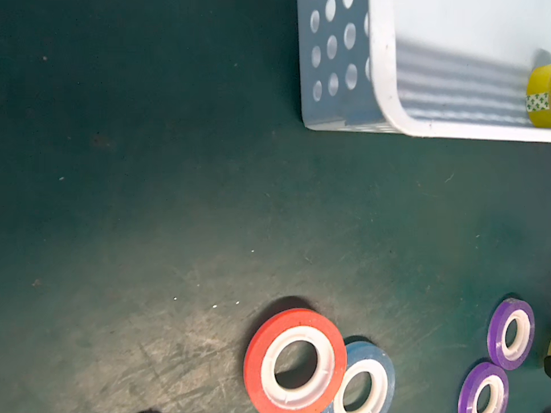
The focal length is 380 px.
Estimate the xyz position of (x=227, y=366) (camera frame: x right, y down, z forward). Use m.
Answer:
(-0.021, 0.072, 0.200)

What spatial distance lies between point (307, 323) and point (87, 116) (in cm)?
13.3

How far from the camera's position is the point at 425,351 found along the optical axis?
0.25m

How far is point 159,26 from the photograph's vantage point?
0.17 meters

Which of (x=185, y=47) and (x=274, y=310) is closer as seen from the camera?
(x=185, y=47)

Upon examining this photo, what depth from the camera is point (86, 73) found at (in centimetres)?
16.5

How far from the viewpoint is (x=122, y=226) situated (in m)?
0.18

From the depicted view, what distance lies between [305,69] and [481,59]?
0.15 metres

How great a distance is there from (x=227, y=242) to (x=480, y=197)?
18.6cm

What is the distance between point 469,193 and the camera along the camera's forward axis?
0.837ft

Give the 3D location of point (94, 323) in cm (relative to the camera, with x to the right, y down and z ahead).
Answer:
(-7.0, 4.4, 17.6)

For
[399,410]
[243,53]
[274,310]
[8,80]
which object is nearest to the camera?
[8,80]

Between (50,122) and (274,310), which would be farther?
(274,310)

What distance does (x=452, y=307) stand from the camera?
0.26 meters

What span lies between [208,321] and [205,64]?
4.36 inches

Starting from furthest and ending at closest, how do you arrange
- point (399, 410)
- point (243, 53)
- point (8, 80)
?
point (399, 410) > point (243, 53) > point (8, 80)

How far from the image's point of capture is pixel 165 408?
0.625 feet

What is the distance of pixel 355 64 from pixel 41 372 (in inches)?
6.42

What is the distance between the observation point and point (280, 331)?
7.90 inches

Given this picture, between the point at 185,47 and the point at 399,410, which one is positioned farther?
the point at 399,410

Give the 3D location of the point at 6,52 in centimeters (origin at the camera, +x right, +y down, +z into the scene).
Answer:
(-9.2, -5.1, 15.6)

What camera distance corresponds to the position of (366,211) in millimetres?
222

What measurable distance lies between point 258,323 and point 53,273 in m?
0.09
